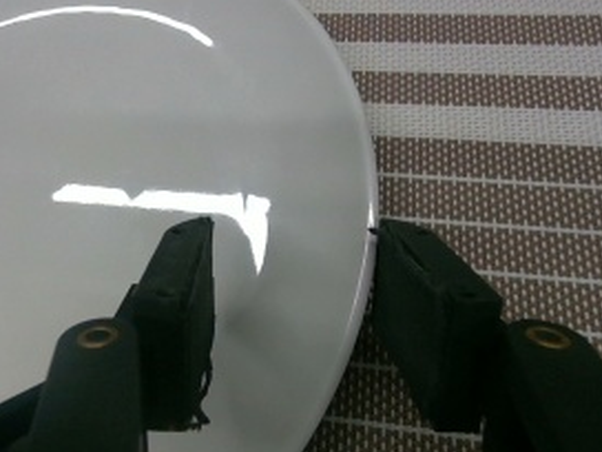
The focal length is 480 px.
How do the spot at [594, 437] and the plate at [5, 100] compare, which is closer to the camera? The spot at [594, 437].
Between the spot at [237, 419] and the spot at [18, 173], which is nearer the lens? The spot at [237, 419].
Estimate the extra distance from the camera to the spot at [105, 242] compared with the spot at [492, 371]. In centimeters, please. Roughly 4.4 cm.
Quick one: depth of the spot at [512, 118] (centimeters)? Roughly 14.1 cm.
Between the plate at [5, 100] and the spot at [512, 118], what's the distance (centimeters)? Roughly 15.7 cm.
